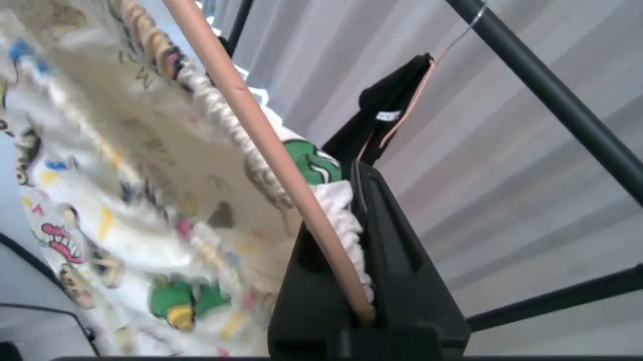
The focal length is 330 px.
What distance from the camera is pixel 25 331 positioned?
67.5 centimetres

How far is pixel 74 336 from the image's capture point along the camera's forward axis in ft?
2.302

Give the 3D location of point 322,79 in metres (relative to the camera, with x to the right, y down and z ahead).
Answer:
(0.011, -0.472, 1.508)

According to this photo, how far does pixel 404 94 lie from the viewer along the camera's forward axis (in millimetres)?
460

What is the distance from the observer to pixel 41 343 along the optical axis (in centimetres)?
67.5

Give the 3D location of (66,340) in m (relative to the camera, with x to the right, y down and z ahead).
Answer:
(-0.544, 0.342, 0.692)

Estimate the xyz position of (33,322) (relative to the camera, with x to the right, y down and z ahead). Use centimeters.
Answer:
(-61.3, 30.3, 69.1)

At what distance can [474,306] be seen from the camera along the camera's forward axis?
1.140 meters

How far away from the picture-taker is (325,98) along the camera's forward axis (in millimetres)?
1538

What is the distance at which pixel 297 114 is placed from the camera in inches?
67.40

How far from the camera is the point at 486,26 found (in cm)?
35.7

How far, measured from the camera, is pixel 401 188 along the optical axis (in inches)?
47.79
